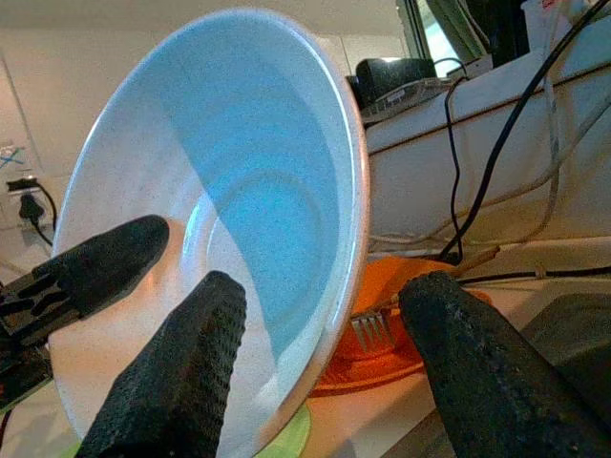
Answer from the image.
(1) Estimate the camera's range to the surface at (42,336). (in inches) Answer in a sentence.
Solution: That's 6.3 inches.
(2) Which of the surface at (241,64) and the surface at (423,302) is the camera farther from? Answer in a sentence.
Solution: The surface at (241,64) is deeper.
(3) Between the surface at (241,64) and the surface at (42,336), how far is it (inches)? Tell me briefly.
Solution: 5.5 inches or so.
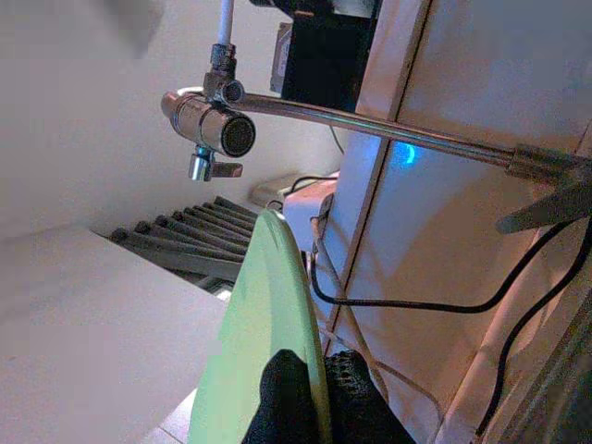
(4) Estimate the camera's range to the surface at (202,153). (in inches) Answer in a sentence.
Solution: That's 14.6 inches.
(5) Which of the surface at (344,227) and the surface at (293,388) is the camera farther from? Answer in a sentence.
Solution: The surface at (344,227) is deeper.
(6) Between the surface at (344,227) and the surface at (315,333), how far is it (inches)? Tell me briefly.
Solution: 15.7 inches or so.
